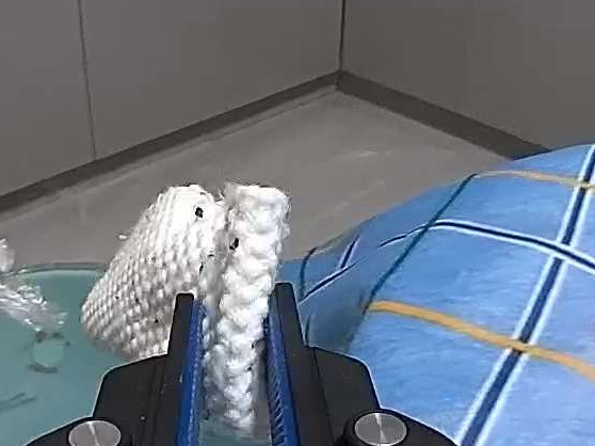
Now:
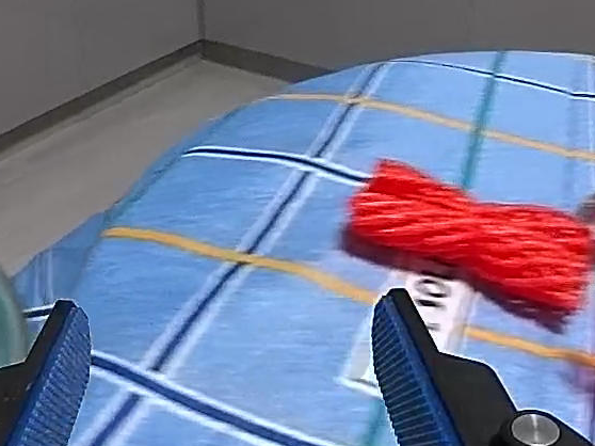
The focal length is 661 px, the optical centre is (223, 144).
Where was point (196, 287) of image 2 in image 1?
[482, 374]
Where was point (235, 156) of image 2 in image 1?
[485, 234]
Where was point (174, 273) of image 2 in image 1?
[455, 357]
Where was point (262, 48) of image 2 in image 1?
[400, 87]
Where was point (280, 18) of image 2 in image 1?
[422, 60]
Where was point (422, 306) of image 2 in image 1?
out of view
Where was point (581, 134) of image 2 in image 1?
out of view
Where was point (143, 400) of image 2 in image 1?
out of view
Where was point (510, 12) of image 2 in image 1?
out of view
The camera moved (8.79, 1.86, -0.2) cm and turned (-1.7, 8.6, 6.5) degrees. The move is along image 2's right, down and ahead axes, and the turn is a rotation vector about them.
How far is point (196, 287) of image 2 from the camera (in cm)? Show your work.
Match in image 1: (482, 374)
Lens distortion: too large to triangulate
Depth ≈ 26.2 cm
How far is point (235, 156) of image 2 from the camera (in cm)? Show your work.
Match in image 1: (485, 234)
Lens distortion: too large to triangulate
Depth ≈ 35.2 cm
